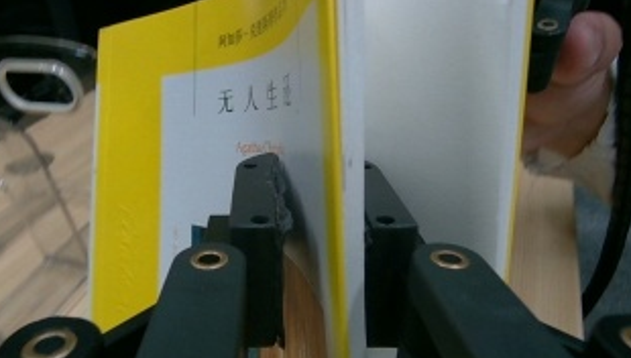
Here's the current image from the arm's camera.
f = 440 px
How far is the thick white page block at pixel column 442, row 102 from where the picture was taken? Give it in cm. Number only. 11.4
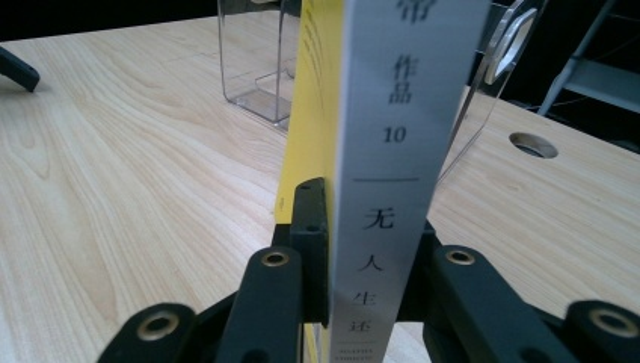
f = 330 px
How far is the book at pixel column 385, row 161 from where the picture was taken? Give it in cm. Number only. 5.4
